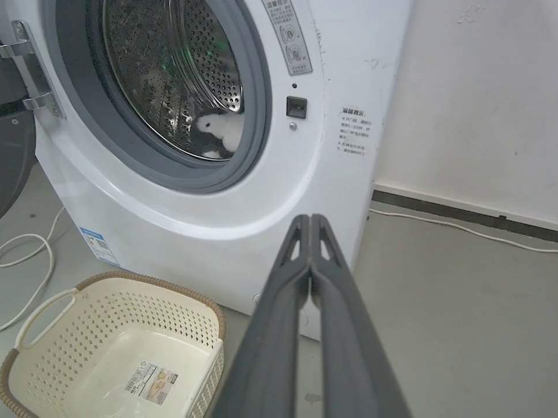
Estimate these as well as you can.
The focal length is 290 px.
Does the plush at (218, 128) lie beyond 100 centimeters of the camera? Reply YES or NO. NO
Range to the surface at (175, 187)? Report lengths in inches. About 19.1 inches.
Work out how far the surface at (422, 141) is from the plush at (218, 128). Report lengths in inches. Straight line: 21.8 inches.
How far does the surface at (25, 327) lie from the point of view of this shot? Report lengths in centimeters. The camera is 44.5 centimeters from the surface at (25, 327).
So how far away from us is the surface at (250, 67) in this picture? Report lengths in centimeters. 30.3 centimeters from the camera.
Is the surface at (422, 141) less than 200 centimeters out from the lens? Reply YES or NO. YES
